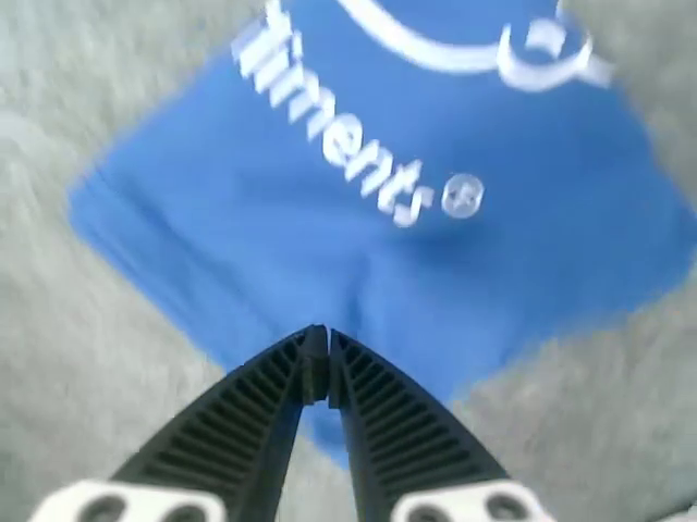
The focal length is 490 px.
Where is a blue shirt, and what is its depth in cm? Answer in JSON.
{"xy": [358, 218], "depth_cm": 17.9}
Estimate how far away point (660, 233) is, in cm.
17.9
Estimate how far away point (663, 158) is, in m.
0.169
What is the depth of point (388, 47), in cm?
15.9
